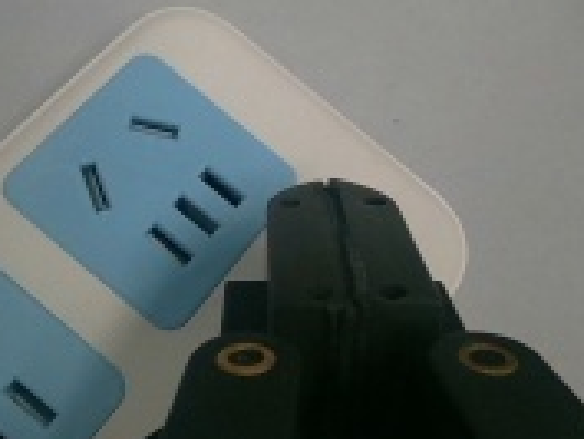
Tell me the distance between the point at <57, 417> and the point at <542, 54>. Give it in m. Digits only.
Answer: 0.142
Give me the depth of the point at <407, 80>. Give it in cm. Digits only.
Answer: 16.6
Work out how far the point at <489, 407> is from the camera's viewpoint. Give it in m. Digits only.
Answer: 0.067
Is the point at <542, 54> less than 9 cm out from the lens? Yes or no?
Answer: No
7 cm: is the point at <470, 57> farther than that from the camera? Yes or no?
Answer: Yes
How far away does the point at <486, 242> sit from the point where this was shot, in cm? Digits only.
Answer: 15.8
